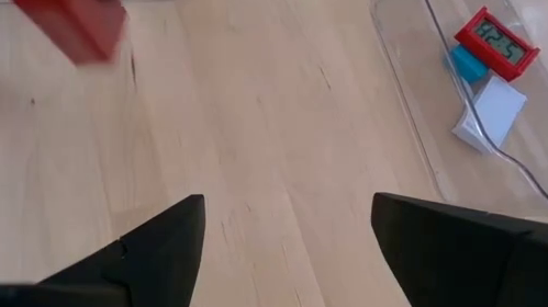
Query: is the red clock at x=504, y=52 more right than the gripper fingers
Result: Yep
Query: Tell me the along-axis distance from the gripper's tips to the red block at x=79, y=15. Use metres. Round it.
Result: Roughly 0.10 m
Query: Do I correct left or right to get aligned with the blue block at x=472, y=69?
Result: Right
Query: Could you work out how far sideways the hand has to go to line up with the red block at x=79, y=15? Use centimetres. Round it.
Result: 11 cm left
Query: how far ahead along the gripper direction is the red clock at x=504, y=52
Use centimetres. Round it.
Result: Roughly 22 cm
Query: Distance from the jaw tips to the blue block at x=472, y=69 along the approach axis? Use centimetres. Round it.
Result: Roughly 23 cm
